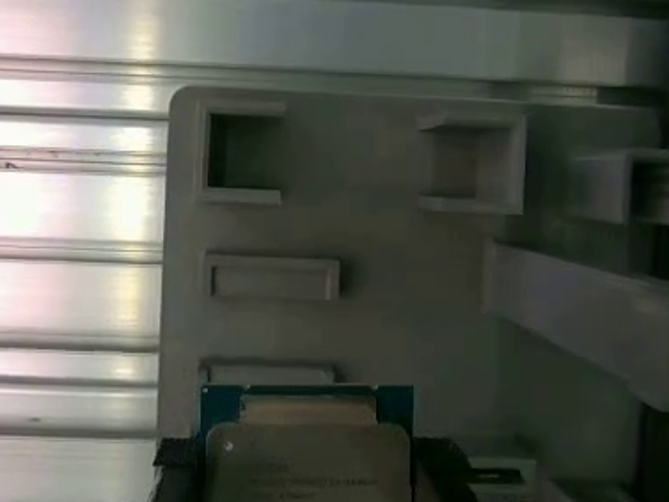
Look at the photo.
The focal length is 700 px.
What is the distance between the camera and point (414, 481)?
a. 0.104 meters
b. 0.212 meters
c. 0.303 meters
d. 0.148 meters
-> d.
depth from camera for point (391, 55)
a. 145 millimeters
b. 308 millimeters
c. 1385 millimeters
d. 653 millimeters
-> b.
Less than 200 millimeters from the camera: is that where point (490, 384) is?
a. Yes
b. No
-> b.
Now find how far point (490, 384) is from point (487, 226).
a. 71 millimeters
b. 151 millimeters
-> a.
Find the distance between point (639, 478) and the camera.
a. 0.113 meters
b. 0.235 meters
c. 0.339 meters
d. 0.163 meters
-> c.
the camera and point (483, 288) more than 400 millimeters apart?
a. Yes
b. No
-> b.
